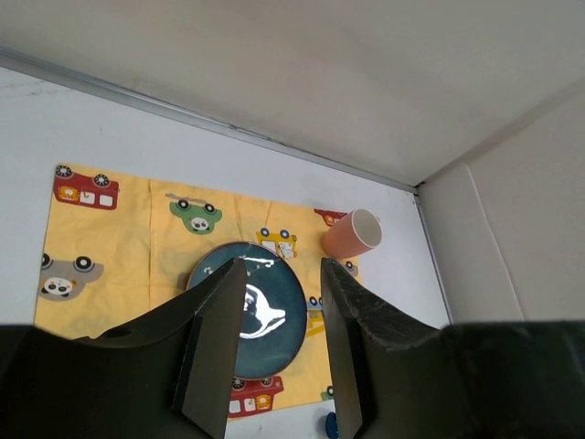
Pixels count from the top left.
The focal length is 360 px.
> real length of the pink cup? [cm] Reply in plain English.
The estimated length of the pink cup is 12.0 cm.
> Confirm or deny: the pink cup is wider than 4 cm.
yep
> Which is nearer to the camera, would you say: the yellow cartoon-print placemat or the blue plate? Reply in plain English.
Between the yellow cartoon-print placemat and the blue plate, the one that comes first in depth is the yellow cartoon-print placemat.
